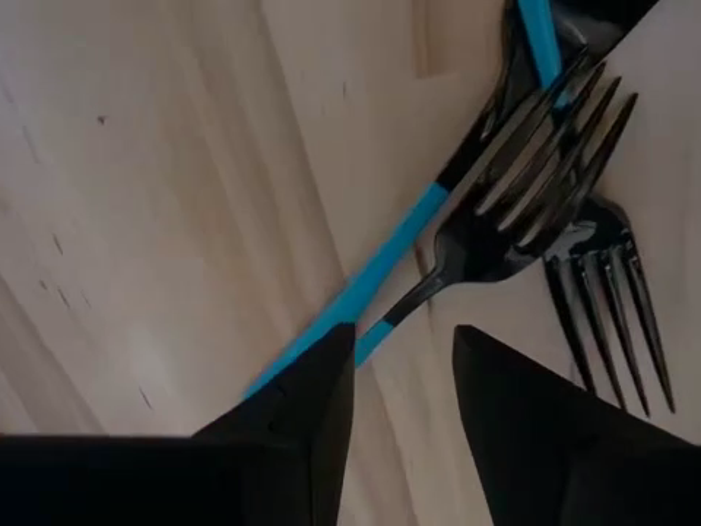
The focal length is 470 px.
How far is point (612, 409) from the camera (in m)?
0.07
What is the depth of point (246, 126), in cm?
11.5
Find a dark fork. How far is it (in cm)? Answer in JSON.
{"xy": [491, 240], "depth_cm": 10.2}
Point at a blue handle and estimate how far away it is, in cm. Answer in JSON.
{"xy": [345, 309], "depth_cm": 13.3}
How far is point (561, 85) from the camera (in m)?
0.10
